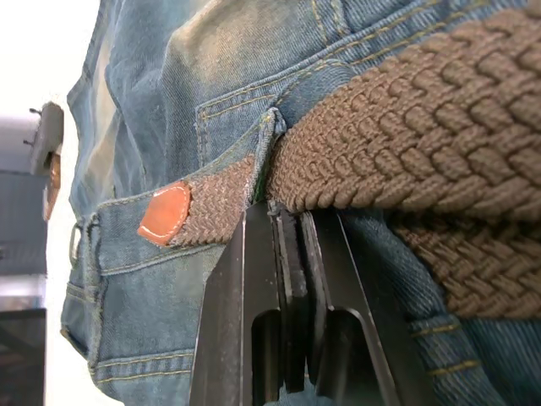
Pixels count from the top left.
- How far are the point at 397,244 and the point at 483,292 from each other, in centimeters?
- 1.8cm
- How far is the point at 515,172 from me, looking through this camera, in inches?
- 2.1in
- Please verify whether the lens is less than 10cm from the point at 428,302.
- Yes
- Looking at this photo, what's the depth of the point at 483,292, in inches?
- 2.5in
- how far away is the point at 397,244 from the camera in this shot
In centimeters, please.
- 7.1cm
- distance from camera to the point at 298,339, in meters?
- 0.063m
